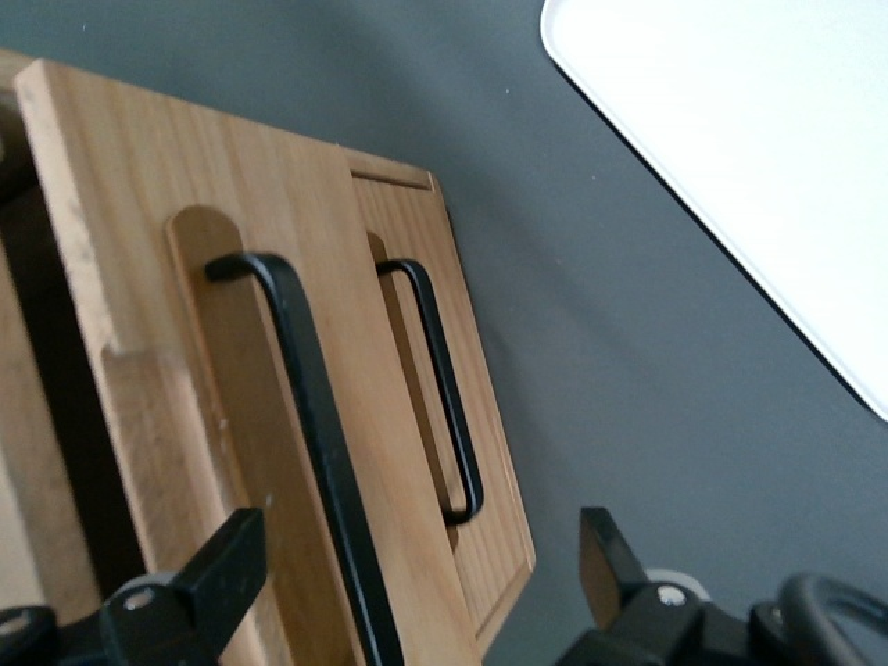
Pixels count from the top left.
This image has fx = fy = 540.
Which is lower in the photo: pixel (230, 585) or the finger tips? pixel (230, 585)
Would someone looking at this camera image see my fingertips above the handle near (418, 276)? no
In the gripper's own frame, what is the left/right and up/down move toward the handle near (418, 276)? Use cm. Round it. left by 1 and up by 7
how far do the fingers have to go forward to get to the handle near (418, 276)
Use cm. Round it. 18
